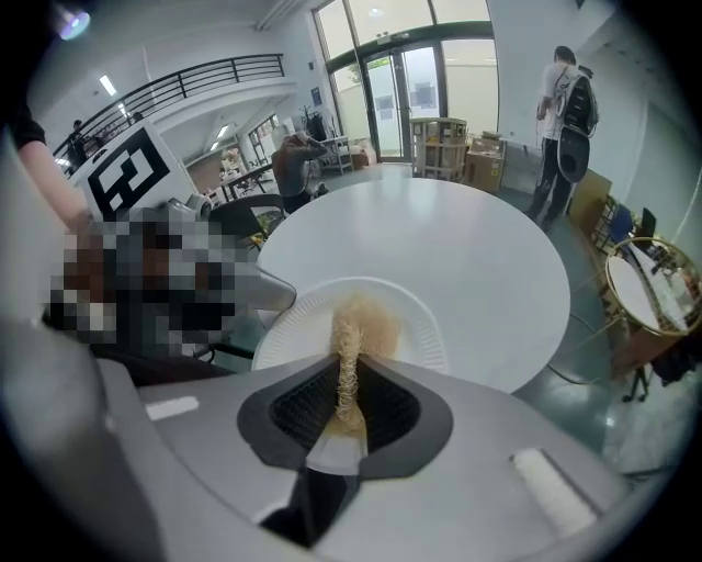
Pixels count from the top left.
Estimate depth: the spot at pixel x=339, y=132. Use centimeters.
Looks like 340.1 centimeters.

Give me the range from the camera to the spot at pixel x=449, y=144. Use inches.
The camera is 57.7 inches from the spot at pixel x=449, y=144.

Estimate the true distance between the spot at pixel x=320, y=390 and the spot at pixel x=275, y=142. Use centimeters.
617.5 centimeters

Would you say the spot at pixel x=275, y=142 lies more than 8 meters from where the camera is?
no

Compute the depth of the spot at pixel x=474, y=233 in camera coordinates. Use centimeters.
Somewhere near 21.7 centimeters.

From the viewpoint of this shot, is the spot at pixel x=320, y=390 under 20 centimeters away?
yes

